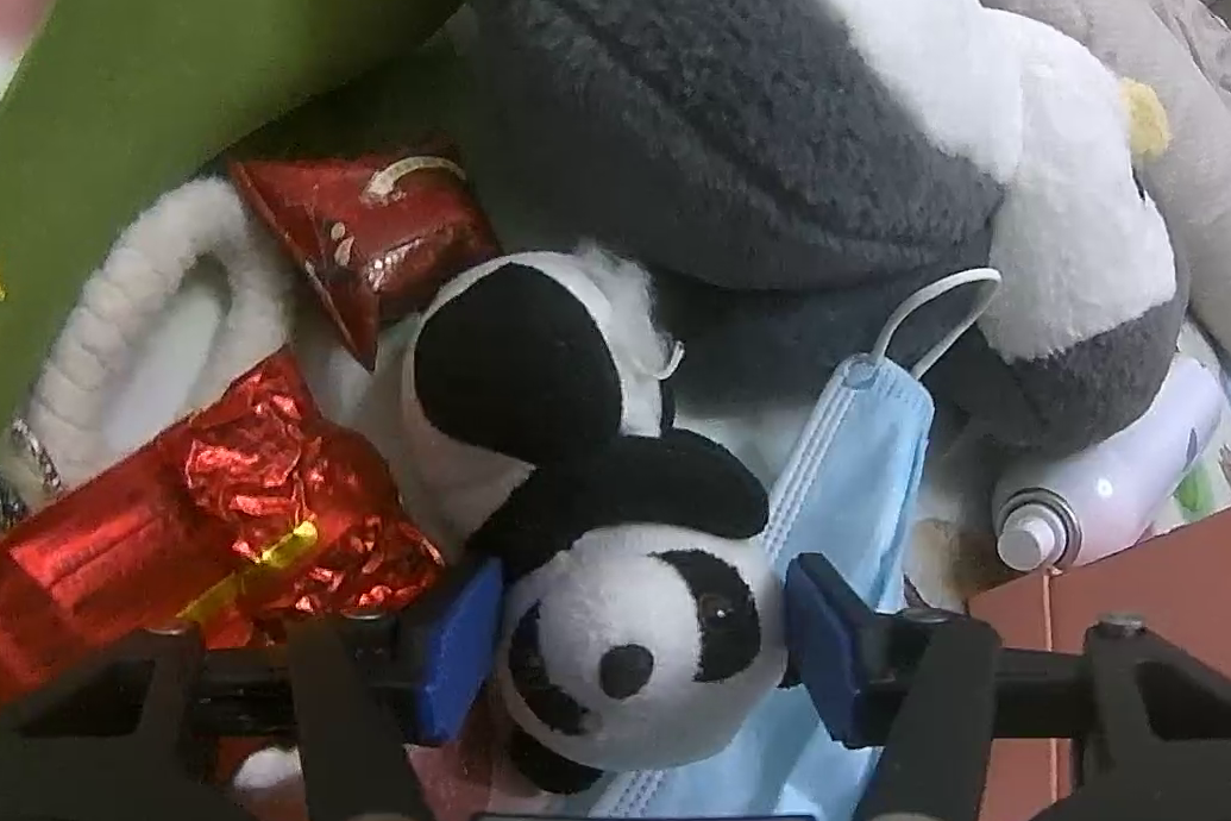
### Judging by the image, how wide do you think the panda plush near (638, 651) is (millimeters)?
48 millimeters, roughly.

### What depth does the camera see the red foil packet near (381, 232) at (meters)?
I'd say 0.170 meters.

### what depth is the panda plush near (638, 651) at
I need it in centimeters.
I'd estimate 13.2 centimeters.

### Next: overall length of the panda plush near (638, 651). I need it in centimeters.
It measures roughly 9.1 centimeters.

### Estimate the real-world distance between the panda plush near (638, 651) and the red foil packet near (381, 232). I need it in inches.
3.7 inches

